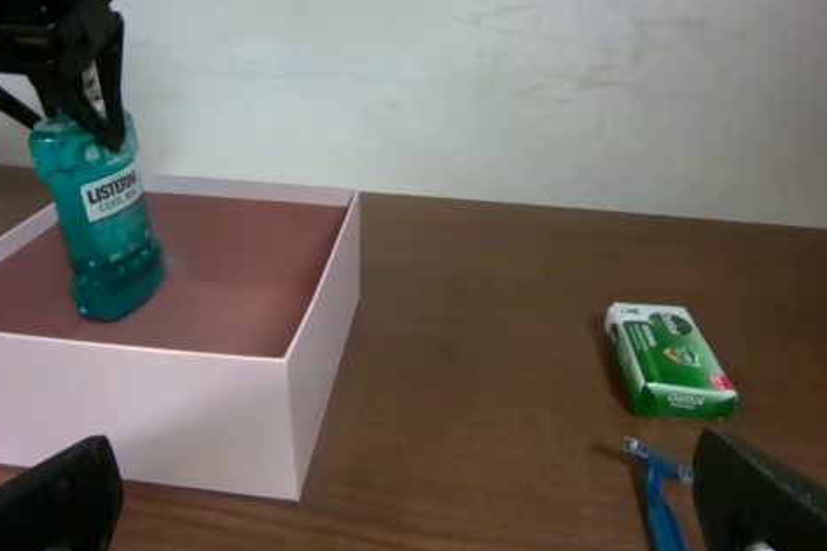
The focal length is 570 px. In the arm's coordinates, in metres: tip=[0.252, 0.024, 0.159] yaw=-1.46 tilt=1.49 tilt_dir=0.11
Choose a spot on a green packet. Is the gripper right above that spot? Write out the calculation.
Green packet: pixel (679, 382)
Going straight down, the gripper lands: below the image
Gap right in the image ~ 0.174 m
Gap up in the image ~ 0.192 m
Image right, in the arm's axes = (cos(yaw), sin(yaw)) = (cos(-1.46), sin(-1.46)) = (0.111, -0.994)
Image up, in the arm's axes = (-sin(yaw), cos(yaw)) = (0.994, 0.111)
Move = gap right * image right + gap up * image up = 0.174 * (0.111, -0.994) + 0.192 * (0.994, 0.111) = (0.210, -0.152) m
Target = tip + move = (0.252, 0.024) + (0.210, -0.152) = (0.462, -0.128) m
Distance to move = sqrt(0.210**2 + (-0.152)**2) = 0.259 m
Lined up (within 0.02 m)? 0.259 >= 0.02, so no
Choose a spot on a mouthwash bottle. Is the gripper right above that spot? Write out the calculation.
Mouthwash bottle: pixel (88, 172)
Going straight down, the gripper lands: below the image
Gap right in the image ~ -0.184 m
Gap up in the image ~ 0.257 m
Image right, in the arm's axes = (cos(yaw), sin(yaw)) = (cos(-1.46), sin(-1.46)) = (0.111, -0.994)
Image up, in the arm's axes = (-sin(yaw), cos(yaw)) = (0.994, 0.111)
Move = gap right * image right + gap up * image up = -0.184 * (0.111, -0.994) + 0.257 * (0.994, 0.111) = (0.235, 0.211) m
Target = tip + move = (0.252, 0.024) + (0.235, 0.211) = (0.487, 0.235) m
Distance to move = sqrt(0.235**2 + 0.211**2) = 0.316 m
Lined up (within 0.02 m)? 0.316 >= 0.02, so no
